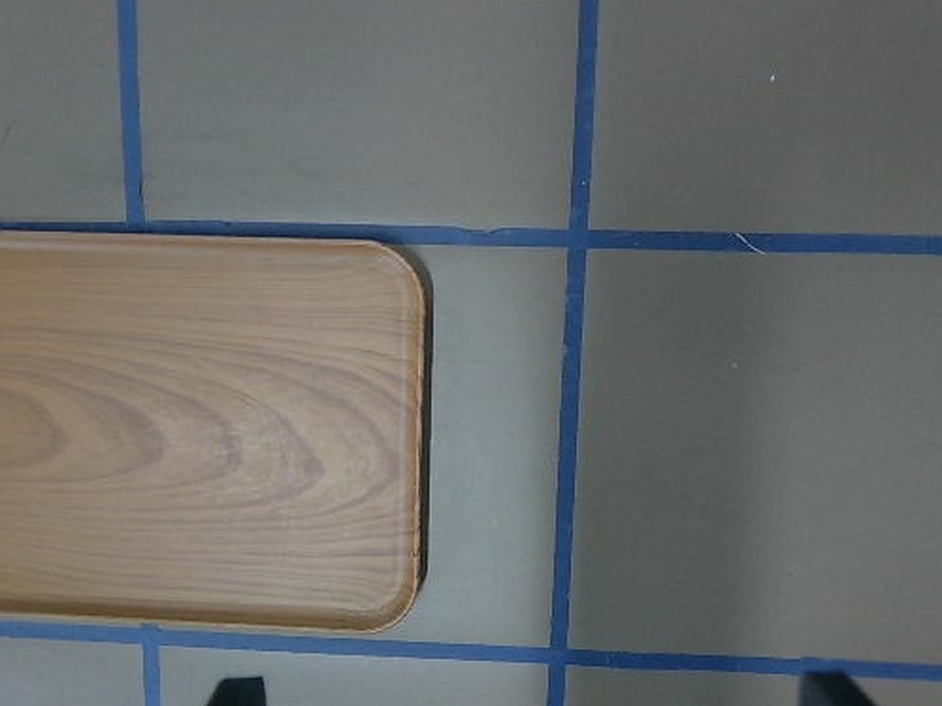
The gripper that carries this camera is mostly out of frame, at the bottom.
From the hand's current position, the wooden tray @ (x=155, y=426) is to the left.
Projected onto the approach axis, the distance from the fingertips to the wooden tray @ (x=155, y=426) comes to 13 in.
